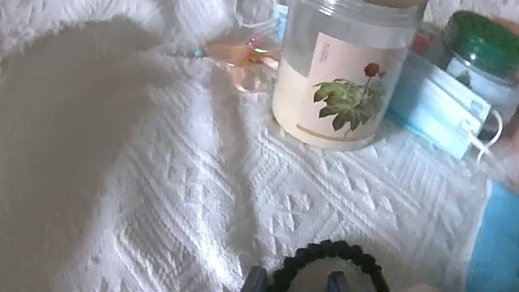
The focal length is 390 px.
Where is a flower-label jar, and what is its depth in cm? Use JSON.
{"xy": [346, 54], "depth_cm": 19.2}
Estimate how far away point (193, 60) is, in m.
0.264
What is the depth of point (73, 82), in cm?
20.9
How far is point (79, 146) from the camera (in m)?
0.198
